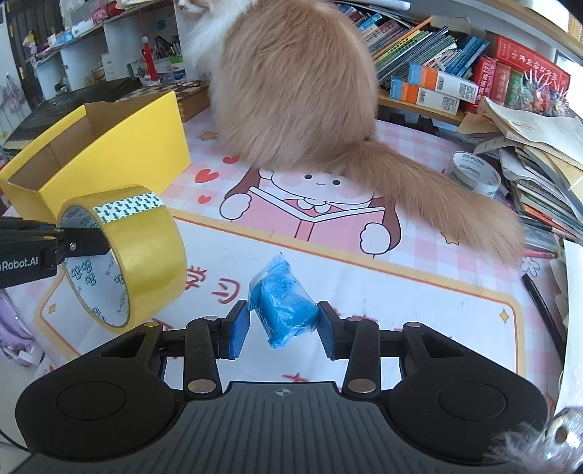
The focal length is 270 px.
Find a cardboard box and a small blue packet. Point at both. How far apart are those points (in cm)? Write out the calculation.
Cardboard box: pixel (428, 78), depth ~ 38.7 cm
Small blue packet: pixel (286, 311), depth ~ 12.3 cm
Difference in the image plane ~ 43.6 cm
Depth difference = 38.7 - 12.3 = 26.4 cm
Distance = sqrt(difference in the image plane**2 + depth difference**2) = sqrt(43.6**2 + 26.4**2) = 51.0 cm
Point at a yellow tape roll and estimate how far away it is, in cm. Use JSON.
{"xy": [146, 229], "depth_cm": 11.7}
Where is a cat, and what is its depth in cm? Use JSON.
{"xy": [290, 68], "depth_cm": 26.8}
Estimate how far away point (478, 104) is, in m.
0.383
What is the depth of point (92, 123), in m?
0.371
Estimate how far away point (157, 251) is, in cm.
11.8
